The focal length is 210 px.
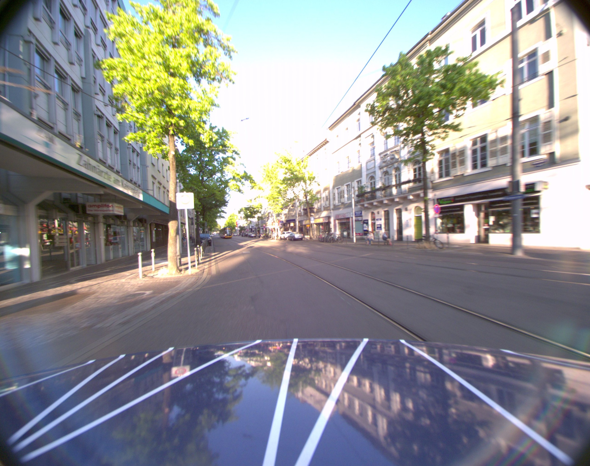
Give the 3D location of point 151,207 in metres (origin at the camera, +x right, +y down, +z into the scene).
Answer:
(-8.90, -1.72, 12.75)

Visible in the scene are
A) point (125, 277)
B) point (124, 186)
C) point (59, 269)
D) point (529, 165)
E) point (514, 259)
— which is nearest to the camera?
point (125, 277)

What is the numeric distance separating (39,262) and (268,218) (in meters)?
62.9

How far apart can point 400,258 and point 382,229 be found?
12896mm

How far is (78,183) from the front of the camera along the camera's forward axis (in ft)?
21.3

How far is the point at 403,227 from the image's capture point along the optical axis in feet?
66.6

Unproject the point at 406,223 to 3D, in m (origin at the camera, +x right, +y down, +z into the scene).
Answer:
(10.67, -1.12, 19.95)

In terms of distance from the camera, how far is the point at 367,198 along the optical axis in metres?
24.2

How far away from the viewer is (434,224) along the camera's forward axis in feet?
57.5

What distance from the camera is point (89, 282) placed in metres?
7.54

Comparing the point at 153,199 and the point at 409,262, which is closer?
the point at 409,262

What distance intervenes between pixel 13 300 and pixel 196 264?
6308 mm

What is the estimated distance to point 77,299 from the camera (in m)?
5.58

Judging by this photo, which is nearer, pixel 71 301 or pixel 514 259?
pixel 71 301

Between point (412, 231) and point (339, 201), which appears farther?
point (339, 201)

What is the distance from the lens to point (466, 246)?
14825 mm

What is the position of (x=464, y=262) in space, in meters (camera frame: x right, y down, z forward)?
(7.44, 1.21, 9.18)

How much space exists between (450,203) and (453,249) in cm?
463

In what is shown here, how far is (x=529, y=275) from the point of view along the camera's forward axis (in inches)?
255

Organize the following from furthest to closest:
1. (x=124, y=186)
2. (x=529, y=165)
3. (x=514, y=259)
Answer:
(x=529, y=165) → (x=514, y=259) → (x=124, y=186)

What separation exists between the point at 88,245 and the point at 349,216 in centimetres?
2515

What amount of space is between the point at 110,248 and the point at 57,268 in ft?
8.72

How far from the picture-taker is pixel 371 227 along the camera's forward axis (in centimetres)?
2474
